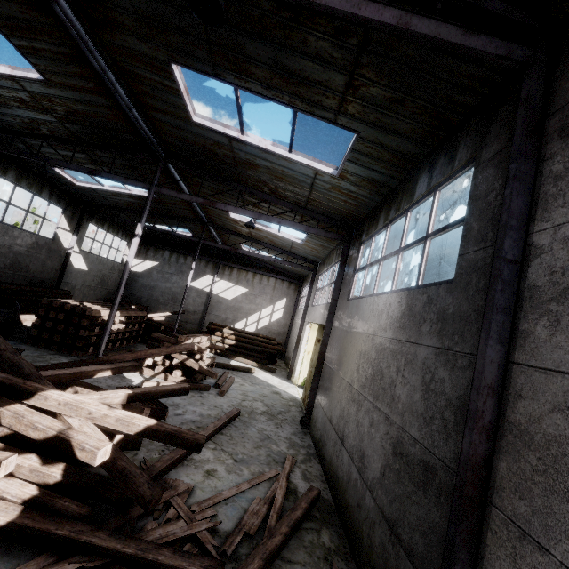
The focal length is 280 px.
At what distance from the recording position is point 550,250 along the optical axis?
8.99ft

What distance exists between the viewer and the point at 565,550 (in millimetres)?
2035

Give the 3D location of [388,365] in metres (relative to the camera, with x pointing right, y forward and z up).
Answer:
(1.99, 5.43, -1.55)

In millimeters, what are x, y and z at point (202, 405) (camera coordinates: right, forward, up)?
(-2934, 10148, -4329)

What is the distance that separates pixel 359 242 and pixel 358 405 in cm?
559

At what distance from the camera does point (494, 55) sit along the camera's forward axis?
10.7 ft

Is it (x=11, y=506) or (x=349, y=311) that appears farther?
(x=349, y=311)

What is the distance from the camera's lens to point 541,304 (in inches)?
106

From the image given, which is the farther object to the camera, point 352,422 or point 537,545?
point 352,422

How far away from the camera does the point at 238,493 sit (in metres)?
5.88

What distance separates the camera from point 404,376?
15.7 feet

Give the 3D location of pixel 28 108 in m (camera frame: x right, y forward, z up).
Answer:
(-8.44, 9.39, 5.83)

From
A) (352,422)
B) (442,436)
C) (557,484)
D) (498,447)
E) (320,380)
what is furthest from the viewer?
(320,380)

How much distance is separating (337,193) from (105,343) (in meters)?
9.81

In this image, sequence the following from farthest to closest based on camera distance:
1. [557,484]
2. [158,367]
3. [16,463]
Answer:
[158,367], [16,463], [557,484]

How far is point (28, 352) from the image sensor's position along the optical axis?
1110cm

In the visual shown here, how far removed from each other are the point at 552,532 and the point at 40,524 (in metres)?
5.59

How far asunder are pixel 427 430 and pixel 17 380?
663cm

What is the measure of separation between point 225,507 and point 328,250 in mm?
12463

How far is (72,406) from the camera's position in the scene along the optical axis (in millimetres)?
4949

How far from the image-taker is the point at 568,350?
7.72 feet

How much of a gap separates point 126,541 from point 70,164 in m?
12.3

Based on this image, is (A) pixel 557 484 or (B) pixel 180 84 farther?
(B) pixel 180 84
